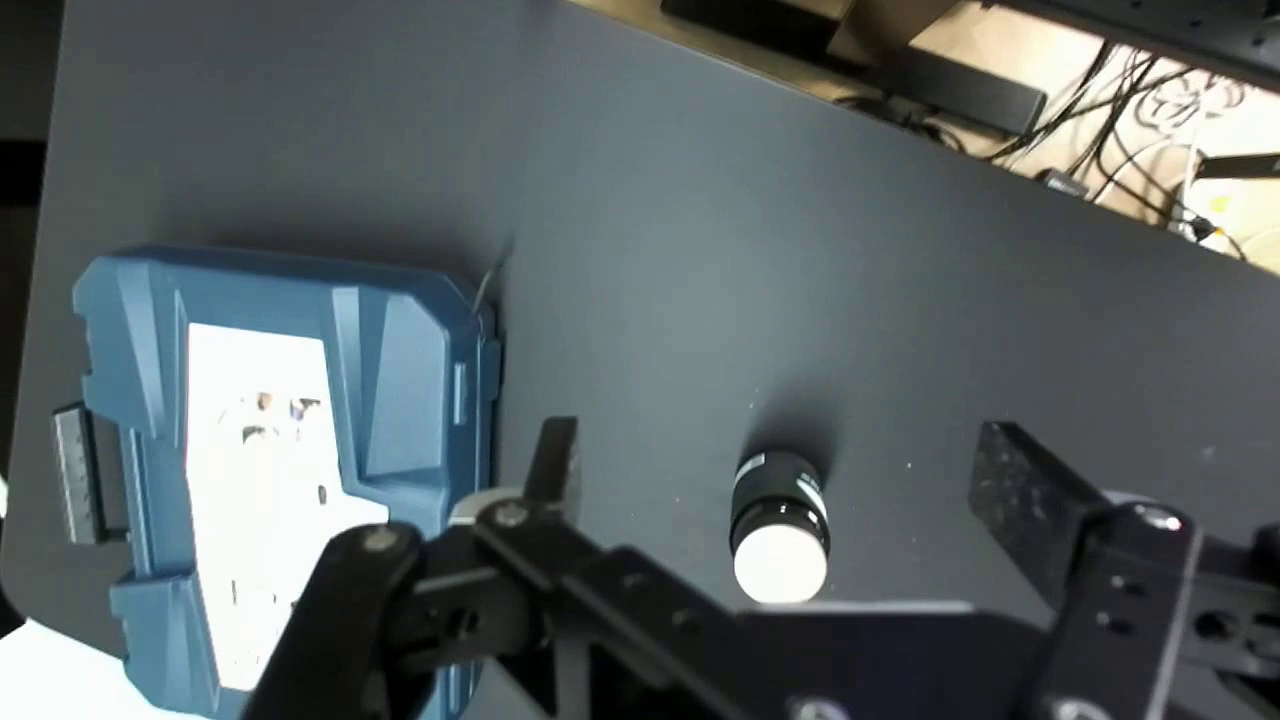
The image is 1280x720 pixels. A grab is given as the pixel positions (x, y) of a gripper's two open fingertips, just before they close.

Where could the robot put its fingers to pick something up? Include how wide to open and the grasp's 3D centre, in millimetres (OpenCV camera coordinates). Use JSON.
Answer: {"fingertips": [[713, 538], [844, 536]], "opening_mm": 81, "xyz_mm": [85, 110, 463]}

